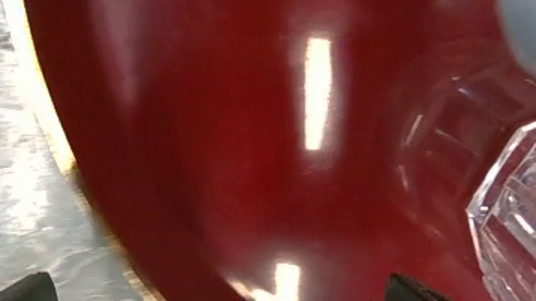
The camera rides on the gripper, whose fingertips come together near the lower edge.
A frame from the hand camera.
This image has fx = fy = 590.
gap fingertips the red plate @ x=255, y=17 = 7.0 cm
